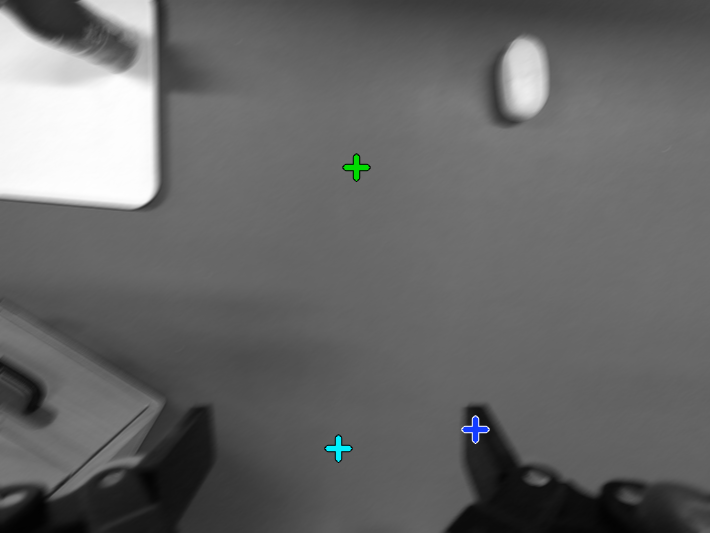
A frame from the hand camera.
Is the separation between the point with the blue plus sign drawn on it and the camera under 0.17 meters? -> yes
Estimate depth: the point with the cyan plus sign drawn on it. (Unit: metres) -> 0.598 meters
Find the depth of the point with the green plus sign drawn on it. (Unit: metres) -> 0.522 meters
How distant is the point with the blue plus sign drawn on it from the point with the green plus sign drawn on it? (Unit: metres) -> 0.436 meters
